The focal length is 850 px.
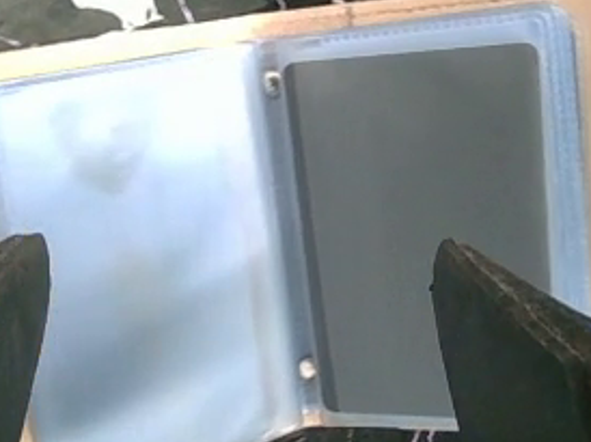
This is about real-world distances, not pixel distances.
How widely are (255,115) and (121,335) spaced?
5.7cm

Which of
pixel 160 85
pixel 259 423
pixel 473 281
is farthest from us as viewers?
pixel 259 423

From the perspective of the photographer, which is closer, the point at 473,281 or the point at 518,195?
the point at 473,281

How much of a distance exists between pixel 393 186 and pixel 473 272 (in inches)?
2.32

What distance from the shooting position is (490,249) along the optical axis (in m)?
0.185

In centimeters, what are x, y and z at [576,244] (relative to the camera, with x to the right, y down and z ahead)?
(5.9, 0.5, 18.2)

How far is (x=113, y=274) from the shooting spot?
182mm

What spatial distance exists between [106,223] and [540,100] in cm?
9.4

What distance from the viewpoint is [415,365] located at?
199mm

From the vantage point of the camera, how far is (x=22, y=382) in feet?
0.435

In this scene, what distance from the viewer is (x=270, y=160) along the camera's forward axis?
191mm

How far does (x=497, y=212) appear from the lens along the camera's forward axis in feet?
0.596

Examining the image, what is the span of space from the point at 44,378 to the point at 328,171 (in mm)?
76

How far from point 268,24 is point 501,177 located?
0.061 m

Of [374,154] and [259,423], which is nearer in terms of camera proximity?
[374,154]

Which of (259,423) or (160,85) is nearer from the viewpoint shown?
(160,85)

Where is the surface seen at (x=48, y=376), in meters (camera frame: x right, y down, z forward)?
(-0.052, 0.033, 0.179)

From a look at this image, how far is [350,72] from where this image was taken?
180 millimetres

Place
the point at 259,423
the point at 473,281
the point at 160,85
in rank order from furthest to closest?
the point at 259,423, the point at 160,85, the point at 473,281

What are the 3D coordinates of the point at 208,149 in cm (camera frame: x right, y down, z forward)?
(-1.9, -1.6, 18.6)

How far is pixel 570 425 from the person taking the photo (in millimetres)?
90

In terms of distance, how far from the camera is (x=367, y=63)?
17.9 centimetres
